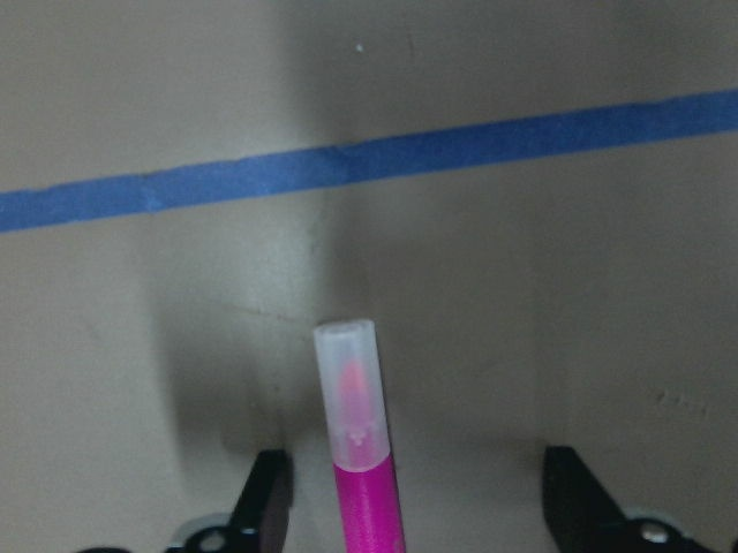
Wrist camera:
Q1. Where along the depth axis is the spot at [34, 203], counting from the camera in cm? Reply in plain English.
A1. Looking through the camera, the spot at [34, 203] is about 13.7 cm away.

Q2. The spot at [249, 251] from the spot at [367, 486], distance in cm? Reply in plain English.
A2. The direct distance between the spot at [249, 251] and the spot at [367, 486] works out to 6.9 cm.

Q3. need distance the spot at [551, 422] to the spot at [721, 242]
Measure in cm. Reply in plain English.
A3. The vector from the spot at [551, 422] to the spot at [721, 242] has a length of 6.5 cm.

